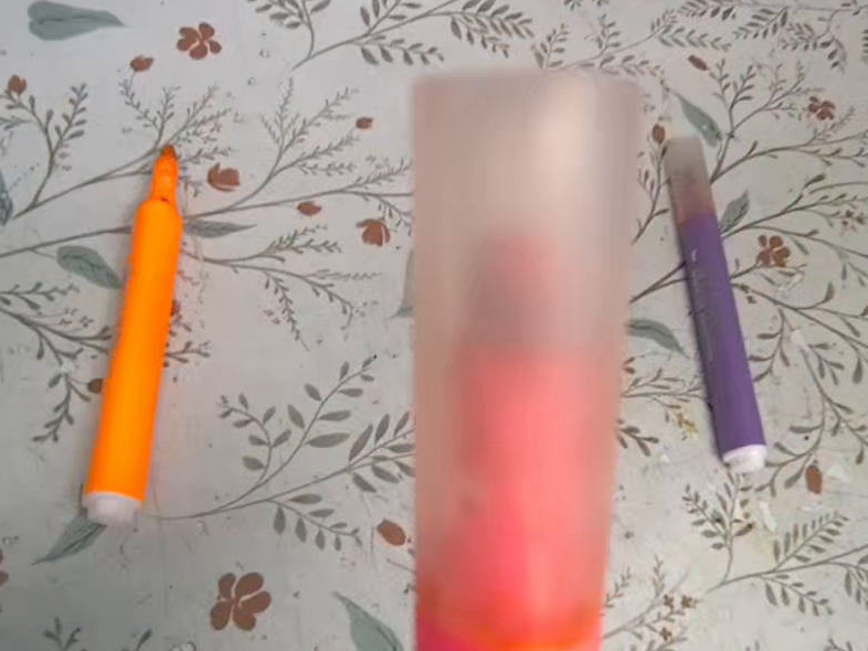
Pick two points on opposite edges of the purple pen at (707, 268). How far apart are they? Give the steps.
Real size ≈ 13.7 cm
Edges: (682, 136), (746, 472)
Size in the image = √((746 - 682)² + (472 - 136)²) = 342 px
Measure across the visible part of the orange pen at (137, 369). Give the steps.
Real size ≈ 12.0 cm
Edges: (109, 523), (177, 158)
Size in the image = √((177 - 109)² + (523 - 158)²) = 371 px
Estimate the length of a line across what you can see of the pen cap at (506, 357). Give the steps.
Real size ≈ 1.4 cm
Edges: (415, 357), (621, 357)
Size in the image = 621 - 415 = 206 px
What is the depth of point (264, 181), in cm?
27.0
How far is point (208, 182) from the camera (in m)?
0.264
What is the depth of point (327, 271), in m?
0.262
